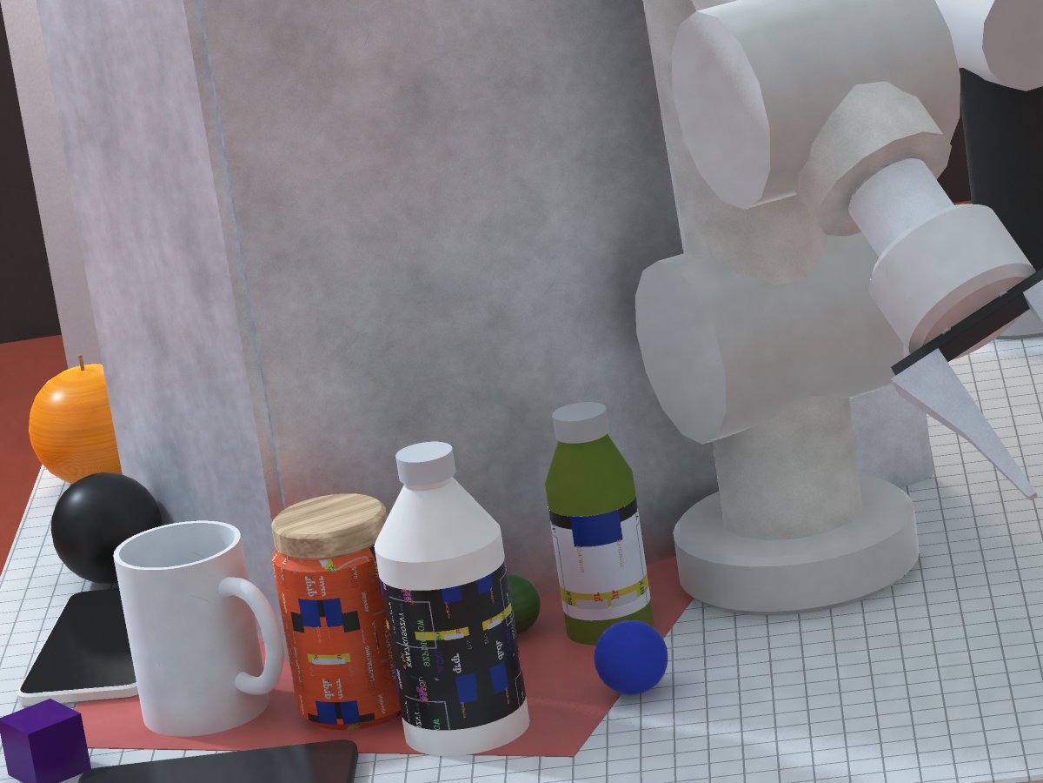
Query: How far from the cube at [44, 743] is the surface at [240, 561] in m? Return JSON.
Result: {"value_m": 0.15}
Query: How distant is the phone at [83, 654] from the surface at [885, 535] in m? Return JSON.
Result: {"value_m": 0.46}
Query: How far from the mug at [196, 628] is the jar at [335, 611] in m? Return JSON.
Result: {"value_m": 0.08}
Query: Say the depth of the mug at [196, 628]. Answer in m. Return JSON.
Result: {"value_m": 2.33}
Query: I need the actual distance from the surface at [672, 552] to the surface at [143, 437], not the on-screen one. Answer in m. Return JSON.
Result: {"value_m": 0.33}
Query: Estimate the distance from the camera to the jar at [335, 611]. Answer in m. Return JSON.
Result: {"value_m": 2.30}
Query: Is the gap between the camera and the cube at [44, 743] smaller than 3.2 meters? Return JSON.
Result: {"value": true}
